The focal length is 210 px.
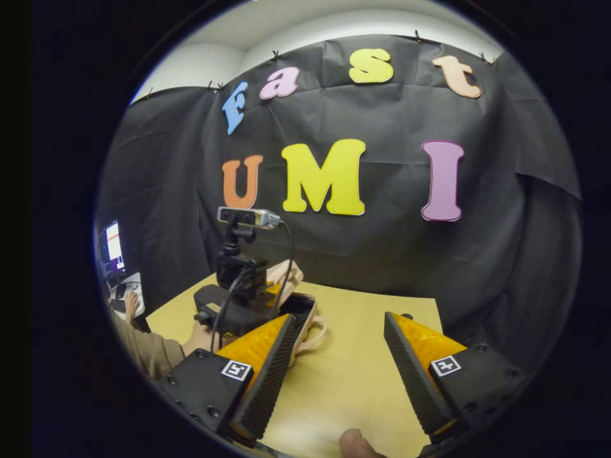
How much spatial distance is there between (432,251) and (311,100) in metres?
0.86

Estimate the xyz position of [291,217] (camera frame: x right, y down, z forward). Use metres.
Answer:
(-0.059, -0.058, 0.880)

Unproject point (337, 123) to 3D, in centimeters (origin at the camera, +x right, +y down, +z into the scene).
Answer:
(10.7, -47.3, 72.3)

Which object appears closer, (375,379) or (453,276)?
(375,379)

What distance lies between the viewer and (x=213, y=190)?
3.351ft

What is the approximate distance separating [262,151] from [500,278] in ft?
3.96

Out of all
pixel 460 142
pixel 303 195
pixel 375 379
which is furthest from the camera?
pixel 303 195

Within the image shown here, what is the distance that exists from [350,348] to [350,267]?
0.38 meters

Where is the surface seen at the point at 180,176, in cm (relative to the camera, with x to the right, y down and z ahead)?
(-69.3, -33.6, 97.2)

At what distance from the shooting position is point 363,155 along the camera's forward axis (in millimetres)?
710

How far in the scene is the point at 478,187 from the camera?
0.55 m

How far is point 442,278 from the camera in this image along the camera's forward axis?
67.8 cm

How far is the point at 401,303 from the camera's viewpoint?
0.73 meters

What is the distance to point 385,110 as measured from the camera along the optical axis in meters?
0.64

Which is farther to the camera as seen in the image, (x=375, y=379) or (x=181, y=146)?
(x=181, y=146)

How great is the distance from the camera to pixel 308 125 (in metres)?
0.78

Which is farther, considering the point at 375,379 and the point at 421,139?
the point at 421,139

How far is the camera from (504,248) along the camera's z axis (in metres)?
0.54

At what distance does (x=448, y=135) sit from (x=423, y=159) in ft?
0.50

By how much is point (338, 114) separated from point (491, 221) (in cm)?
74.9

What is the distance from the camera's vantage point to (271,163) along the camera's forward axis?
0.87 meters

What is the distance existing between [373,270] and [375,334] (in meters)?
0.30

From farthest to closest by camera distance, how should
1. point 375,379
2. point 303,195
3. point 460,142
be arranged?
point 303,195
point 460,142
point 375,379
